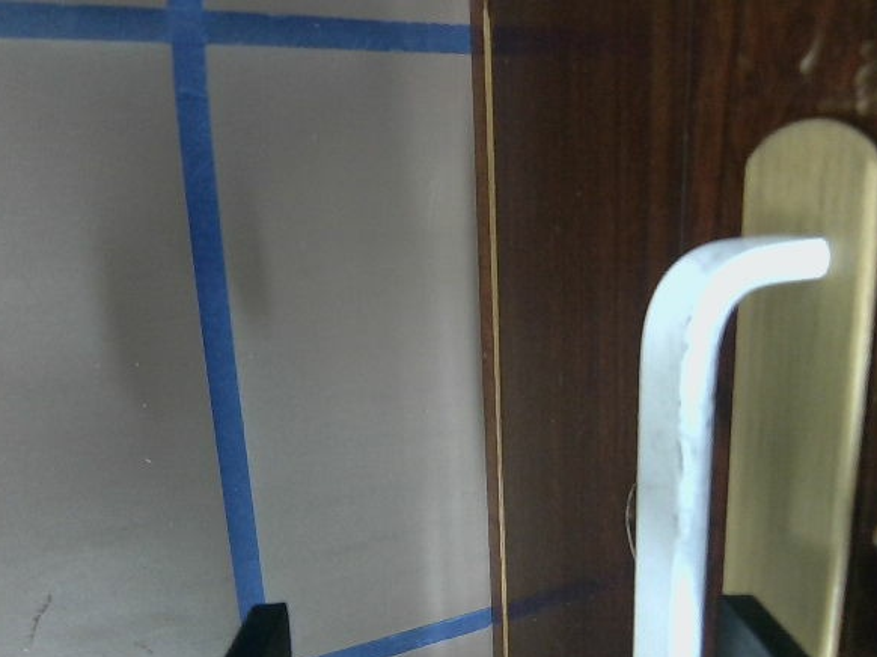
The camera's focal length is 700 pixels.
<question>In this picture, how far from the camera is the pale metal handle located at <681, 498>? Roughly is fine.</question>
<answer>13 cm.</answer>
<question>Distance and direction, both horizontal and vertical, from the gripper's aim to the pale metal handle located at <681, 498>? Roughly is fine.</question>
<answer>Right by 3 cm / up by 4 cm.</answer>
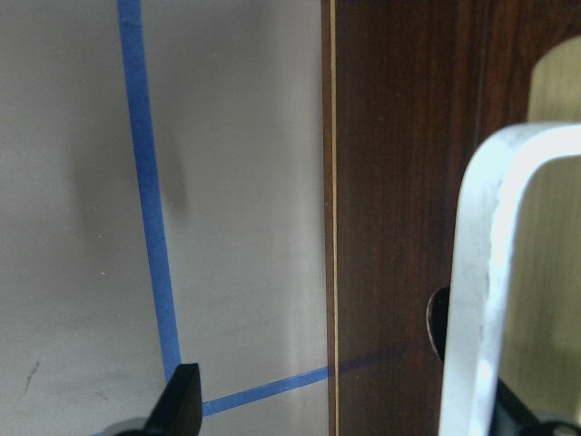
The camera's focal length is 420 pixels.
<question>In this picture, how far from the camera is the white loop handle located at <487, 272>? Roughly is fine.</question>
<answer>12 cm.</answer>
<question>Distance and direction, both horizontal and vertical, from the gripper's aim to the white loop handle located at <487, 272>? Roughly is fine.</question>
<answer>Right by 4 cm / up by 5 cm.</answer>
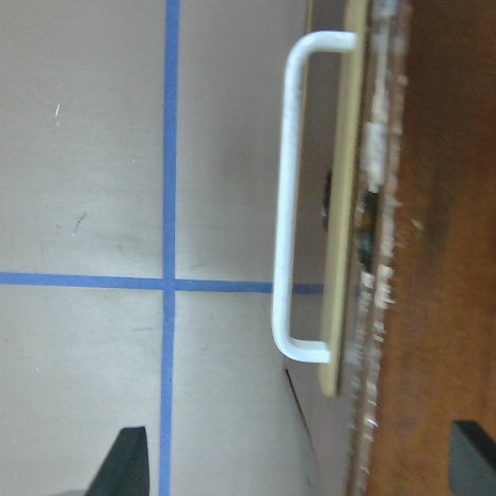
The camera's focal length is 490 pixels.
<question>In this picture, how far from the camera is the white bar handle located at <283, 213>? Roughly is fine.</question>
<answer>26 cm.</answer>
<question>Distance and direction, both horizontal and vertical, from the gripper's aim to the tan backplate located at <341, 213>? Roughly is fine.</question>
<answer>Right by 3 cm / up by 7 cm.</answer>
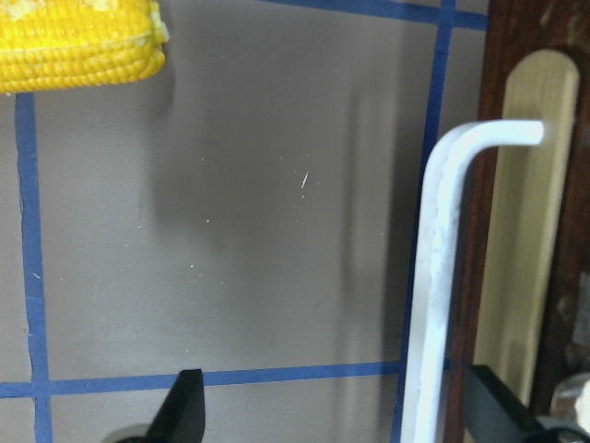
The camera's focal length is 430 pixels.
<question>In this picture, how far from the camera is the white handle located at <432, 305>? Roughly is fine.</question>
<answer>14 cm.</answer>
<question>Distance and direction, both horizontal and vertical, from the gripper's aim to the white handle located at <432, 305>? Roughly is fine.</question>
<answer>Right by 3 cm / up by 3 cm.</answer>
